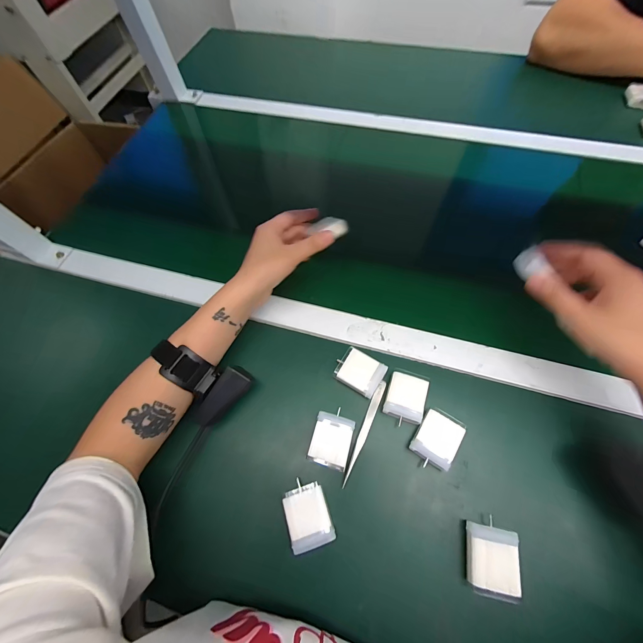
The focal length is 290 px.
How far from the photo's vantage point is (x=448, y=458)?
11.67 inches

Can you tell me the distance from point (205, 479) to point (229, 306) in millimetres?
185

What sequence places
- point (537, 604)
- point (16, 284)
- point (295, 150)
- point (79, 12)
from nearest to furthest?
point (537, 604) < point (16, 284) < point (79, 12) < point (295, 150)

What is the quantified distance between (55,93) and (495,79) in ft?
5.47

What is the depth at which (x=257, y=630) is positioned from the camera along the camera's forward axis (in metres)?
0.21

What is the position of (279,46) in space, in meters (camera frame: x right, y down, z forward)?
(-0.108, -0.702, 0.749)

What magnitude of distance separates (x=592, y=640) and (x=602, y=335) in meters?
0.25

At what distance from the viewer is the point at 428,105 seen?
81.0cm

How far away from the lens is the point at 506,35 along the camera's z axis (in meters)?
1.21

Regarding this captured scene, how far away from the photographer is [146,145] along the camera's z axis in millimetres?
644

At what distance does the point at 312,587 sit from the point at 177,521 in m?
0.14

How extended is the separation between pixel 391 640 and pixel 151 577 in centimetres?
22.0

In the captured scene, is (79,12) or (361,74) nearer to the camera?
(361,74)

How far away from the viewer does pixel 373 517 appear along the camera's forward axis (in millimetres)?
299

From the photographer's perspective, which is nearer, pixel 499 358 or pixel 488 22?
pixel 499 358

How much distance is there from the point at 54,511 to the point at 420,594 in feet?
1.02

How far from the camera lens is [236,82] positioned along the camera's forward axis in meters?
0.78

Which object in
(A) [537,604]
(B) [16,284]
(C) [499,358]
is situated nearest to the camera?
(A) [537,604]

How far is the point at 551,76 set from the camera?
0.65 m

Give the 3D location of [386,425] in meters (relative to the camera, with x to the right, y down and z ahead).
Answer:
(0.073, 0.116, 0.328)

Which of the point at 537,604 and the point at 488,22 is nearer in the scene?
the point at 537,604

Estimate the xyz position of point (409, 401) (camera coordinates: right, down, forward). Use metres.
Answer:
(0.097, 0.088, 0.326)

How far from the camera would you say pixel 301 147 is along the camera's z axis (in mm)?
1840
